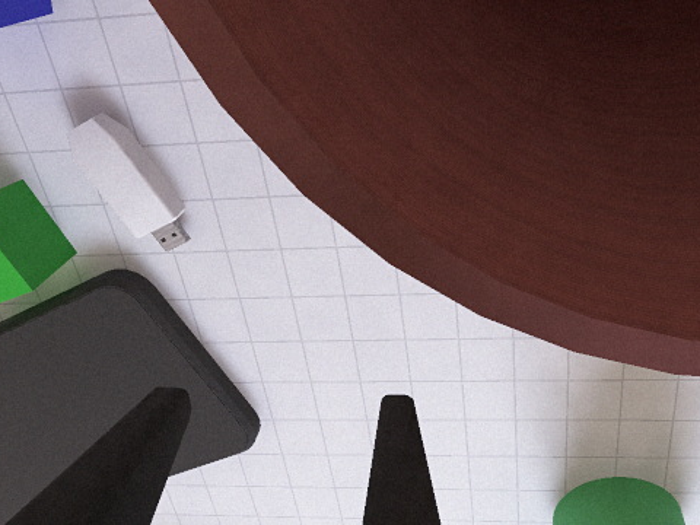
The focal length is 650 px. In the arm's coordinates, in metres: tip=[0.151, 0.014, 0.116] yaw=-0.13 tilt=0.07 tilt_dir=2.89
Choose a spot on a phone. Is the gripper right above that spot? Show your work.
Phone: at (80, 388)
Going straight down, the gripper lands at: (377, 183)
Offset right in the picture ≈ -0.090 m
Offset up in the picture ≈ -0.068 m
Picture right, in the arm's axes = (cos(yaw), sin(yaw)) = (cos(-0.13), sin(-0.13)) = (0.992, -0.130)
Picture up, in the arm's axes = (-sin(yaw), cos(yaw)) = (0.130, 0.992)
Move = offset right × picture right + offset up × picture up = -0.090 × (0.992, -0.130) + (-0.068) × (0.130, 0.992) = (-0.098, -0.056) m
Goal = tip + move = (0.151, 0.014) + (-0.098, -0.056) = (0.053, -0.042) m
Length of the move = √((-0.098)² + (-0.056)²) = 0.113 m
Lined up (within 0.02 m)? 0.113 ≥ 0.02, so no
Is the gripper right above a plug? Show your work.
Plug: at (129, 180)
Going straight down, the gripper lands at: (377, 183)
Offset right in the picture ≈ -0.060 m
Offset up in the picture ≈ 0.000 m
Picture right, in the arm's axes = (cos(yaw), sin(yaw)) = (cos(-0.13), sin(-0.13)) = (0.992, -0.130)
Picture up, in the arm's axes = (-sin(yaw), cos(yaw)) = (0.130, 0.992)
Move = offset right × picture right + offset up × picture up = -0.060 × (0.992, -0.130) + 0.000 × (0.130, 0.992) = (-0.060, 0.008) m
Goal = tip + move = (0.151, 0.014) + (-0.060, 0.008) = (0.091, 0.022) m
Length of the move = √((-0.060)² + 0.008²) = 0.061 m
Lined up (within 0.02 m)? 0.061 ≥ 0.02, so no
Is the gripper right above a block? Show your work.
Block: at (8, 247)
Going straight down, the gripper lands at: (377, 183)
Offset right in the picture ≈ -0.089 m
Offset up in the picture ≈ -0.015 m
Picture right, in the arm's axes = (cos(yaw), sin(yaw)) = (cos(-0.13), sin(-0.13)) = (0.992, -0.130)
Picture up, in the arm's axes = (-sin(yaw), cos(yaw)) = (0.130, 0.992)
Move = offset right × picture right + offset up × picture up = -0.089 × (0.992, -0.130) + (-0.015) × (0.130, 0.992) = (-0.090, -0.003) m
Goal = tip + move = (0.151, 0.014) + (-0.090, -0.003) = (0.061, 0.011) m
Length of the move = √((-0.090)² + (-0.003)²) = 0.090 m
Lined up (within 0.02 m)? 0.090 ≥ 0.02, so no
